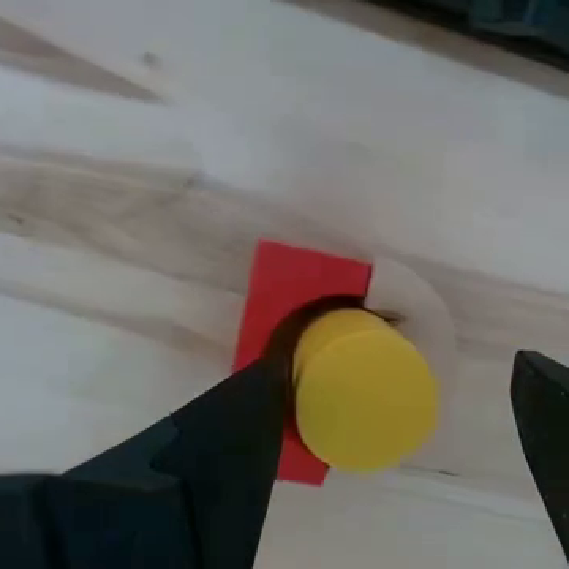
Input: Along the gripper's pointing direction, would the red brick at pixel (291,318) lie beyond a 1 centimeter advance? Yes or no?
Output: Yes
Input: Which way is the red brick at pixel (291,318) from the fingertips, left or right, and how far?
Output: 2.6 centimeters to the left
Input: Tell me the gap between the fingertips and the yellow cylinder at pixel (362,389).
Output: 1.1 centimeters
